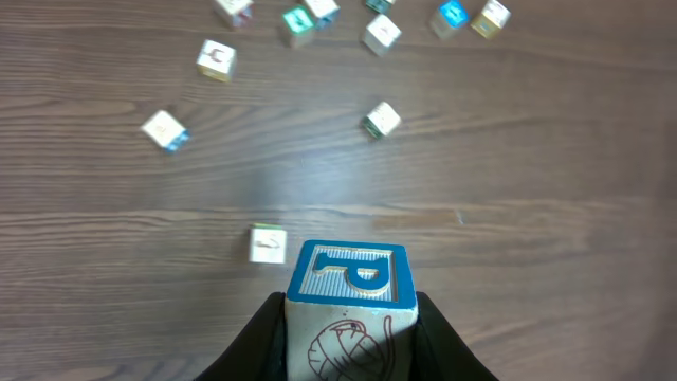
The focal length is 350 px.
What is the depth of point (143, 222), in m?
0.374
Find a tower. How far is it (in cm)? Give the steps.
Pixel: (268, 245)
Endpoints: (249, 243), (286, 243)
Size in pixels = 286 - 249 = 37 px
True size: about 3.3 cm
Depth = focal length * true size / size in pixels = 350 * 3.3 / 37 = 31.2 cm
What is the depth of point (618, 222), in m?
0.514
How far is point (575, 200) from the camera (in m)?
0.501
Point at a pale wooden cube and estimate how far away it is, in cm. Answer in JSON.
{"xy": [349, 278], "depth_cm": 8.5}
